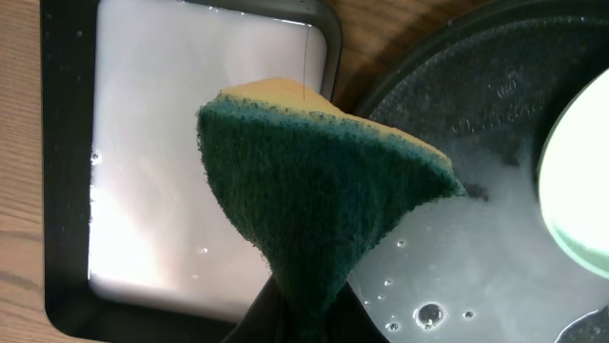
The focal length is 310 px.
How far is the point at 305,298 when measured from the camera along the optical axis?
76 millimetres

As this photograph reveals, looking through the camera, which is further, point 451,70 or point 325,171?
point 451,70

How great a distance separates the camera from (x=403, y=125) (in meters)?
0.233

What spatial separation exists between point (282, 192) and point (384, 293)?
23.0 cm

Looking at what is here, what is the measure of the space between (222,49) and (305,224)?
0.195 m

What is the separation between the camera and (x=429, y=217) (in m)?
0.250

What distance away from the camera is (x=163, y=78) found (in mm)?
231

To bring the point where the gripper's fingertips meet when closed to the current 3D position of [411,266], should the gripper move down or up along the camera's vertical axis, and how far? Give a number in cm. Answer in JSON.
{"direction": "down", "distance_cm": 4.6}

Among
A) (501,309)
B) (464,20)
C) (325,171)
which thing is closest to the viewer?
(325,171)

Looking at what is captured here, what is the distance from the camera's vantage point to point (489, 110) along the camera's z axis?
230mm

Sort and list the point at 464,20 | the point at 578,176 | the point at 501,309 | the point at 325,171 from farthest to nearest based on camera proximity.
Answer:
the point at 501,309, the point at 578,176, the point at 464,20, the point at 325,171

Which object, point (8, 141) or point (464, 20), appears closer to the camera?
point (464, 20)

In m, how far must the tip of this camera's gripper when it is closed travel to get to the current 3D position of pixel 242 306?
0.201

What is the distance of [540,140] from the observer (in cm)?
23.3

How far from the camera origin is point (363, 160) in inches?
2.72

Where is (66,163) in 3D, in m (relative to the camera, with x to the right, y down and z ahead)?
(-0.172, -0.006, 0.219)

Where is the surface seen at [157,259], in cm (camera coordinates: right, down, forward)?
(-12.7, 7.5, 26.2)

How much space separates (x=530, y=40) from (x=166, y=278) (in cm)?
33.9

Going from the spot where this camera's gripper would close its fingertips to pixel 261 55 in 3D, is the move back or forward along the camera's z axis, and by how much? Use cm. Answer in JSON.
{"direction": "forward", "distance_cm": 13.0}

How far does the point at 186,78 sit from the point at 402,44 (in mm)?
163

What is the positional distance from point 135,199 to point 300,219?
228 mm

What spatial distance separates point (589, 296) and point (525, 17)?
23.6 cm

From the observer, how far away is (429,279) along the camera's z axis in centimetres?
26.1

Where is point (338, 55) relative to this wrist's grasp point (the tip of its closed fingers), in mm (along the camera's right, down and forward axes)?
(24, -117, 127)

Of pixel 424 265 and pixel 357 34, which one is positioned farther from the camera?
pixel 424 265

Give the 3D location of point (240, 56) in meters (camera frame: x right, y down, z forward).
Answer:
(-0.048, -0.084, 0.226)

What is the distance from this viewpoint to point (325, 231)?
0.071 m
